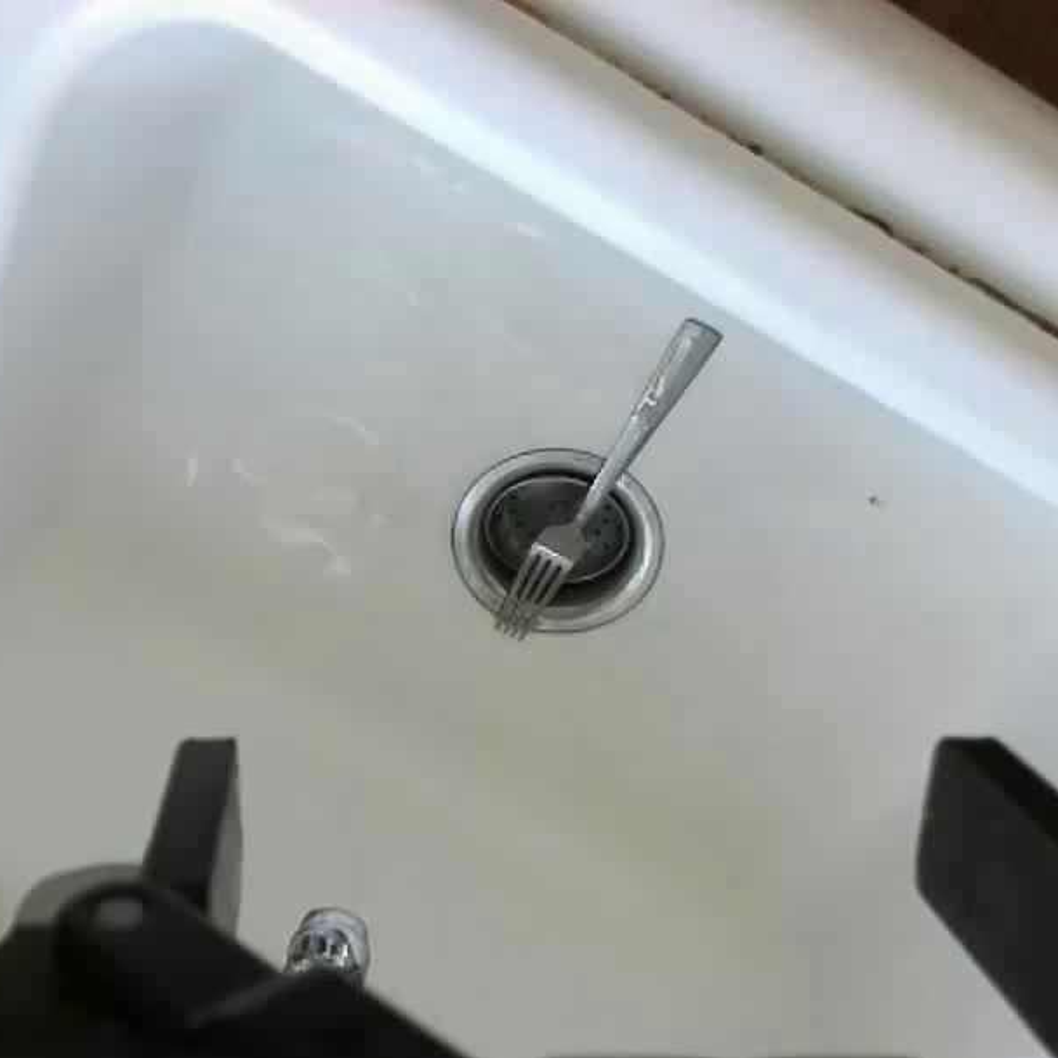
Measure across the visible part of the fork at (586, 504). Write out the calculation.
Physical span ≈ 20.3 cm
Edge pixels: (503, 633), (703, 324)
Span in pixels = √((703 − 503)² + (633 − 324)²) = 368 px
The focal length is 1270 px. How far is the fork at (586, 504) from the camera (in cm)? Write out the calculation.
Depth = focal length × physical span ÷ span in pixels = 1270 × 20.3 ÷ 368 = 70.1 cm
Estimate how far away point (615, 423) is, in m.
0.644
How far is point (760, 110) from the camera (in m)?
0.387
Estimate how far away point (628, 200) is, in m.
0.397
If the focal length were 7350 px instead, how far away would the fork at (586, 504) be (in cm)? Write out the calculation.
Depth = focal length × physical span ÷ span in pixels = 7350 × 20.3 ÷ 368 = 405.4 cm
